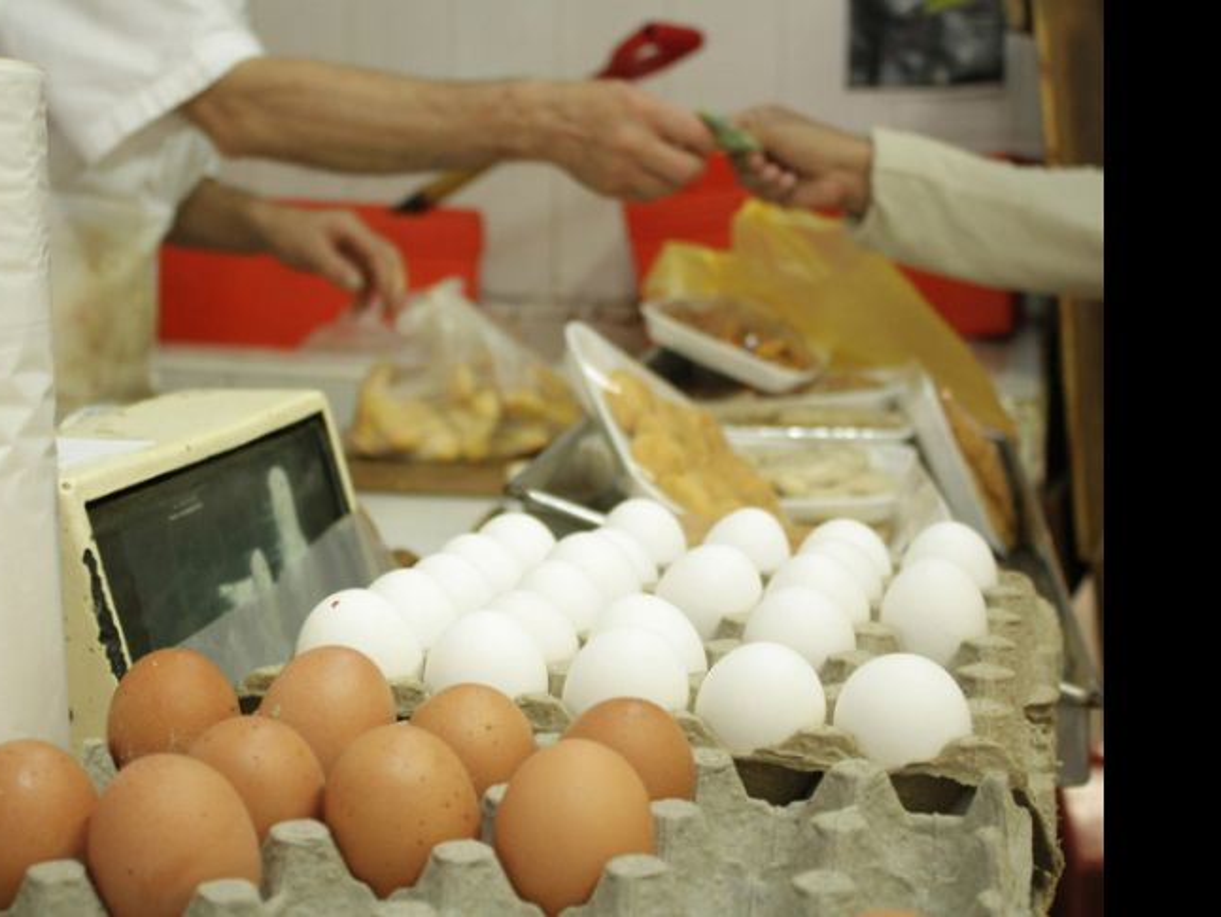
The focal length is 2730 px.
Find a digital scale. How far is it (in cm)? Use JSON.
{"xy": [199, 534], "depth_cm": 103.6}
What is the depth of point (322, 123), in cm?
166.9
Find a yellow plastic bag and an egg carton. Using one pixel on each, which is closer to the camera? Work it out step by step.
Yellow plastic bag: at (830, 299), depth ~ 184.4 cm
Egg carton: at (934, 785), depth ~ 90.2 cm
Compare the depths: 90.2 < 184.4
Closer to the camera: egg carton
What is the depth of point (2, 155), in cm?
84.5
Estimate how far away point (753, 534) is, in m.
1.152
